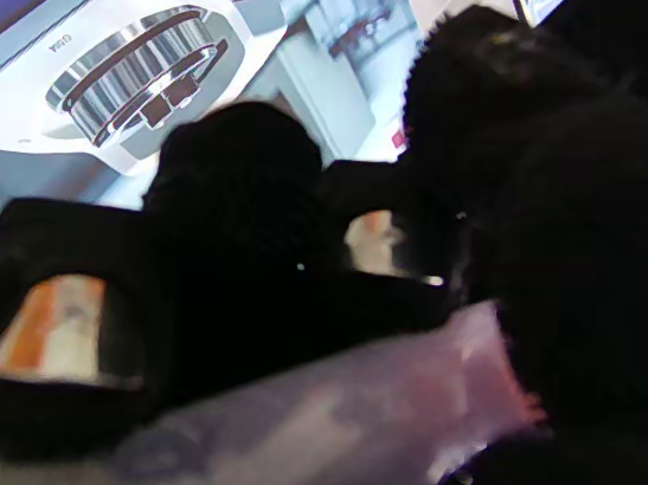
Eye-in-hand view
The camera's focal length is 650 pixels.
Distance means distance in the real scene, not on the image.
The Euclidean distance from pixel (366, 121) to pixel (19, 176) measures 760 millimetres.
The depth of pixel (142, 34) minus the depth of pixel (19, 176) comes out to 164 millimetres.
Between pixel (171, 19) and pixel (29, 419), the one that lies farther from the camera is pixel (171, 19).
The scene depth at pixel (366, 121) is 1250 millimetres.
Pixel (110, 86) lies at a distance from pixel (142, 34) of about 97 millimetres.
